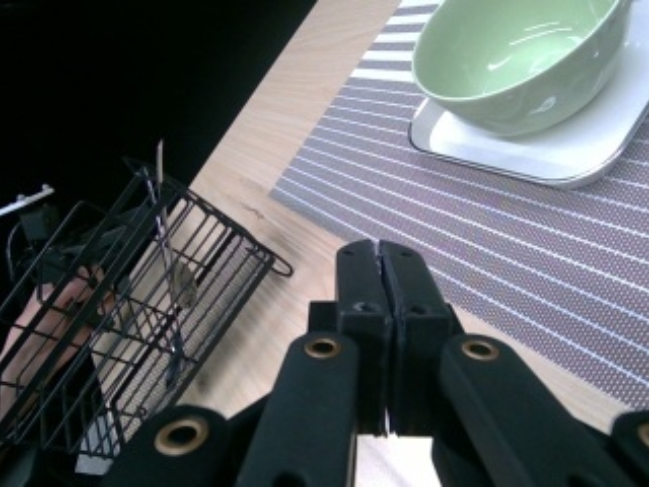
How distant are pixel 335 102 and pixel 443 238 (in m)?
0.227

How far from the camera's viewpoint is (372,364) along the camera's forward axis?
3.16 inches

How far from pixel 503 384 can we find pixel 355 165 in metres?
0.335

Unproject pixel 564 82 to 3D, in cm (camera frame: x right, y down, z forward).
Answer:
(12.2, -8.2, 22.2)

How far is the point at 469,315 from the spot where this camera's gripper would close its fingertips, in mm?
162

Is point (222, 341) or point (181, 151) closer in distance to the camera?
point (222, 341)

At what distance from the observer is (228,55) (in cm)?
117.7

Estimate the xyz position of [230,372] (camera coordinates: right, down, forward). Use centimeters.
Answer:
(-7.9, 10.8, 36.7)

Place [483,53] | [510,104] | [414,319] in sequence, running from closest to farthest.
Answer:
[414,319], [510,104], [483,53]

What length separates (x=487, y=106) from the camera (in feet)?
0.767

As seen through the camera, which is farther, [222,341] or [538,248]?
[222,341]

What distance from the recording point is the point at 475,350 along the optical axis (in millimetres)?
73

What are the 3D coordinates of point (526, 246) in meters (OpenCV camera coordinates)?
(0.115, 0.002, 0.249)

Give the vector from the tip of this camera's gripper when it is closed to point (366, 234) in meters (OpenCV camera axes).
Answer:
(0.022, -0.016, 0.226)

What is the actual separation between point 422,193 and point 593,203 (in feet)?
0.369

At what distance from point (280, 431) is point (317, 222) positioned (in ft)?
1.090

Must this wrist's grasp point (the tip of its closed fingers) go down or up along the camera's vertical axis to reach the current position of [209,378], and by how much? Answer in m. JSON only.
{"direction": "down", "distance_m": 0.108}

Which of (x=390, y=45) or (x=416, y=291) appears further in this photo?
(x=390, y=45)

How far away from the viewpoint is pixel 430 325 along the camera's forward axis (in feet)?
0.253

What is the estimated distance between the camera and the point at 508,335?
0.233 m

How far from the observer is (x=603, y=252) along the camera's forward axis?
220 millimetres

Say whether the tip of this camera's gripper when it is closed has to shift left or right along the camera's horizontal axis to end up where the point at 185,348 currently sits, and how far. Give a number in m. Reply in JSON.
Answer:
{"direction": "left", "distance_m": 0.145}

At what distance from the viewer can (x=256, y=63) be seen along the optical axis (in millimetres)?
1232

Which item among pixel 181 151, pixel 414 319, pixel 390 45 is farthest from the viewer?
pixel 181 151

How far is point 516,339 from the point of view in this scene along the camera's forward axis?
23.0 cm

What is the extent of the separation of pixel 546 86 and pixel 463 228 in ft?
0.316

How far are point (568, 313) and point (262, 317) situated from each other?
9.26 inches
